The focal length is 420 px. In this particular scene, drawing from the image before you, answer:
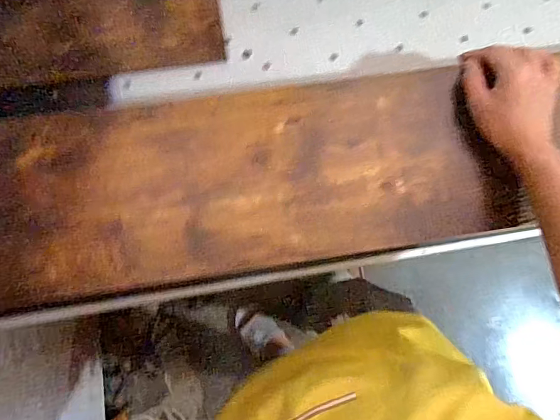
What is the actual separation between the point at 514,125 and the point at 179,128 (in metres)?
0.383

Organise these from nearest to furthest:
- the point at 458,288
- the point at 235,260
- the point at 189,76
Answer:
the point at 235,260 → the point at 189,76 → the point at 458,288

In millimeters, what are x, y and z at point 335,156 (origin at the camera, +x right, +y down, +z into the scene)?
(67, -66, 511)

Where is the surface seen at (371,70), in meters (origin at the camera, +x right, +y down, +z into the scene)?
(0.135, -0.206, 0.611)

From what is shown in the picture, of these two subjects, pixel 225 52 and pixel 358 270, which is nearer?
pixel 225 52

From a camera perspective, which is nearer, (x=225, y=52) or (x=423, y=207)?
(x=423, y=207)

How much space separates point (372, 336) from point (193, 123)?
0.373m

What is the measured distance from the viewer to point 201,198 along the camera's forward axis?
1.601 ft

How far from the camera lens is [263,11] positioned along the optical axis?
2.002 feet

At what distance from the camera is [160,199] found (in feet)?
1.593

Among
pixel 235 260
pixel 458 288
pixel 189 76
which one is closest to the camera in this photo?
pixel 235 260

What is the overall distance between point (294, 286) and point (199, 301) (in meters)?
0.309

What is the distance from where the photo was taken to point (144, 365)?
132.8 centimetres

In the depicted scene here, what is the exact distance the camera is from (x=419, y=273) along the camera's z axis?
146.4cm

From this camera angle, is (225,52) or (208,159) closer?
(208,159)

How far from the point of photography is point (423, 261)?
145.6 centimetres

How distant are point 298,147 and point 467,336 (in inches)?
46.87

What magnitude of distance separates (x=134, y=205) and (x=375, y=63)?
395 mm

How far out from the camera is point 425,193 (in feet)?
1.659

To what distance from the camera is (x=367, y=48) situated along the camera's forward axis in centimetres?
61.5

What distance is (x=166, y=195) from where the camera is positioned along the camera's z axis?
48.7 centimetres

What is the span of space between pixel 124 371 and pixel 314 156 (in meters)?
1.090

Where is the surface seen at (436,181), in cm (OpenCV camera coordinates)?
(18.5, -3.6, 50.7)
